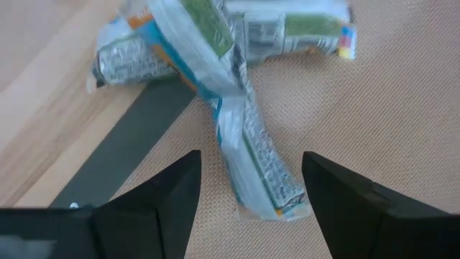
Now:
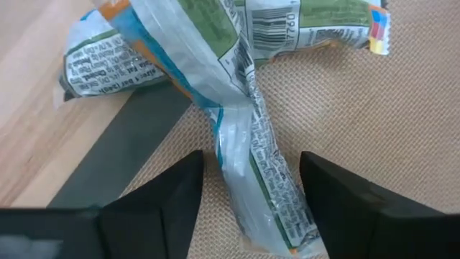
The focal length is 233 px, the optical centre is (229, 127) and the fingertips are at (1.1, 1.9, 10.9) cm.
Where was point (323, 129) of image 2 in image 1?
[305, 119]
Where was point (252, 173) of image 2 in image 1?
[244, 146]
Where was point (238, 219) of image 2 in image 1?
[233, 186]
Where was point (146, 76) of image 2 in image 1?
[162, 71]
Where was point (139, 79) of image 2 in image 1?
[156, 73]
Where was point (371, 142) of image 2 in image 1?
[344, 130]
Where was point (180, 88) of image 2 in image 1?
[187, 81]
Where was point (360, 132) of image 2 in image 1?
[335, 122]
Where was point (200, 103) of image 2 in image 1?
[204, 94]
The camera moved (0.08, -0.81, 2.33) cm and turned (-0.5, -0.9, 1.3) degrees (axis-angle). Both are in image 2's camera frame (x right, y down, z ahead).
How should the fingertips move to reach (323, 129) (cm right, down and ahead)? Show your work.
Match in image 1: (305, 119)
Lens distortion: small
Corrected for the turn = (305, 119) rotated by (0.5, 0.9, -1.3) degrees = (309, 115)
Disparity in x = 309 - 323 = -14 px
Pixels from centre = 309 - 229 = 80 px
Depth = (focal length × move right - pixels from centre × move ahead) / disparity = (233 × 0.08 - 80 × 2.33) / (-14) = (18.64 - 186.4) / (-14) = -167.76 / (-14) = 12.0 cm
Right of the camera = (x - centre x) × depth / focal length = (323 - 229) × 12.0 / 233 = 4.8 cm
Down from the camera = (y - centre y) × depth / focal length = (129 - 127) × 12.0 / 233 = 0.1 cm
Offset = (right, down, depth) - fingertips = (4.8, 0.1, 12.0) - (1.1, 1.9, 10.9) = (3.7, -1.8, 1.1) cm
Between the fingers? no
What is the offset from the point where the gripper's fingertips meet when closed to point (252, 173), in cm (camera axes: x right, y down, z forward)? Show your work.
Match in image 1: (244, 146)
Lens distortion: small
Corrected for the turn = (244, 146) rotated by (0.5, 0.9, -1.3) degrees = (248, 144)
Disparity in y = 144 - 173 = -29 px
Pixels from centre = 144 - 127 = 17 px
Depth = (focal length × move down - pixels from centre × move ahead) / disparity = (233 × (-0.81) - 17 × 2.33) / (-29) = (-188.73 - 39.61) / (-29) = -228.34 / (-29) = 7.9 cm
Right of the camera = (x - centre x) × depth / focal length = (252 - 229) × 7.9 / 233 = 0.8 cm
Down from the camera = (y - centre y) × depth / focal length = (173 - 127) × 7.9 / 233 = 1.6 cm
Offset = (right, down, depth) - fingertips = (0.8, 1.6, 7.9) - (1.1, 1.9, 10.9) = (-0.3, -0.3, -3.0) cm
Between the fingers? maybe
